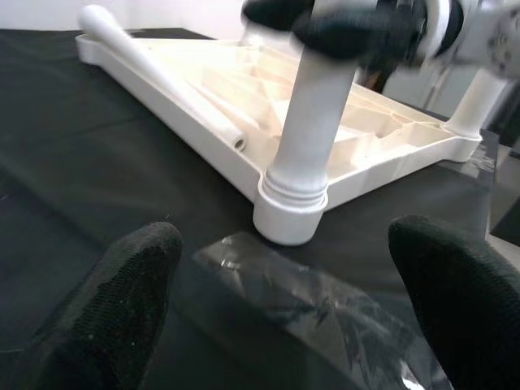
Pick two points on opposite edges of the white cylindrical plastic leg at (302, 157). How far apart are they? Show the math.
Physical size: about 14.0 cm
Edges: (279, 242), (330, 61)
Size in the image = sqrt((330 - 279)^2 + (242 - 61)^2) = 188 px
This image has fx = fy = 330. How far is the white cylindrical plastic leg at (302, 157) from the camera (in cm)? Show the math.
Depth = focal length * physical size / size in the image = 330 * 14.0 / 188 = 24.6 cm
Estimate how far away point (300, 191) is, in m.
0.25
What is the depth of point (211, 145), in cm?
32.9
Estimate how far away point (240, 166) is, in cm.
30.4
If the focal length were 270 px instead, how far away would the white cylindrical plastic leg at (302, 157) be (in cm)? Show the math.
Depth = focal length * physical size / size in the image = 270 * 14.0 / 188 = 20.1 cm
